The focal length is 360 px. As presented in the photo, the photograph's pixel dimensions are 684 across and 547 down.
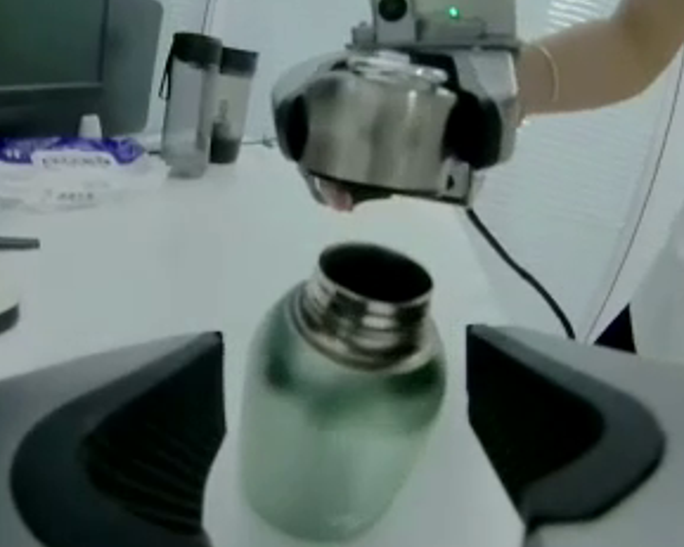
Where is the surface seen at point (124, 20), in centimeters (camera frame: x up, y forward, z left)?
(35.7, 39.1, 33.7)

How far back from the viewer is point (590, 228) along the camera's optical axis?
770 mm

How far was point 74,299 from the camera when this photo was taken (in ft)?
0.727

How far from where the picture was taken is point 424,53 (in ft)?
0.490

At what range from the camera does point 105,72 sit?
0.408 m

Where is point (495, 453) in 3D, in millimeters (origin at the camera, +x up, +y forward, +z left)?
(-58, 107, -46)

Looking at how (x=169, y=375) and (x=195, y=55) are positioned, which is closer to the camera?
(x=169, y=375)

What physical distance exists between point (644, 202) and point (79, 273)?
104.8 cm

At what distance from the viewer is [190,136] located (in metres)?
0.439

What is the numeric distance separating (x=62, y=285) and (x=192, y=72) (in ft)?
1.038

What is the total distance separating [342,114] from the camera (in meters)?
0.085

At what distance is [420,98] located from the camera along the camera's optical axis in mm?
82

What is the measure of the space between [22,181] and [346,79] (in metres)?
0.353

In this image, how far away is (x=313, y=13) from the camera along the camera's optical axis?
24.90 inches

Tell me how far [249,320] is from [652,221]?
3.110ft

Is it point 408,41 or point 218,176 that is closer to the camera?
point 408,41

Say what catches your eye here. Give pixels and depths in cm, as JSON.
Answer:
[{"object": "steel lid", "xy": [382, 131], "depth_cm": 8.5}, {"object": "pale green bottle", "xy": [332, 425], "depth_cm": 9.2}]

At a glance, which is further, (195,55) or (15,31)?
(195,55)
